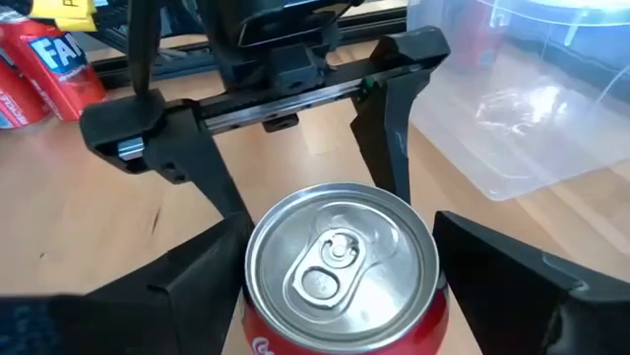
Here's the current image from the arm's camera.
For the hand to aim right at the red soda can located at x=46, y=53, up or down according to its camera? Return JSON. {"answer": "up"}
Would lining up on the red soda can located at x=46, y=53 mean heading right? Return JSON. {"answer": false}
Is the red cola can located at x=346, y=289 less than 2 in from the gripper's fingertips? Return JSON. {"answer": true}
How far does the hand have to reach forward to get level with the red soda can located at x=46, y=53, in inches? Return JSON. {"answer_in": 10.8}
